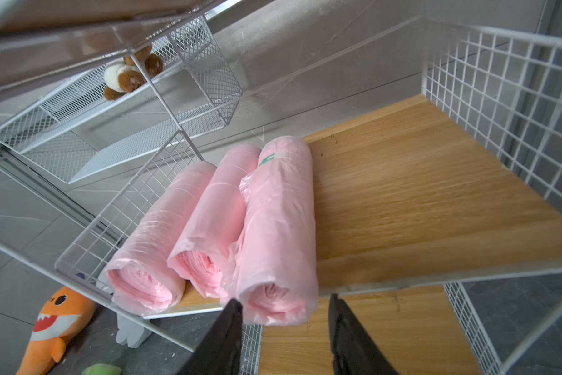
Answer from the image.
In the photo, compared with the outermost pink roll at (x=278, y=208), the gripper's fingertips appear lower.
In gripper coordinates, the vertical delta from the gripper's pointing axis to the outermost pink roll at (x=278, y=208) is 2.0 cm up.
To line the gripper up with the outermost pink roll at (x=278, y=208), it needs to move 0.7 cm to the left.
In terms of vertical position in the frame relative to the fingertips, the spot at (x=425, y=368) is further down.
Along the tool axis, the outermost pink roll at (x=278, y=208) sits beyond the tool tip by 4.6 cm.
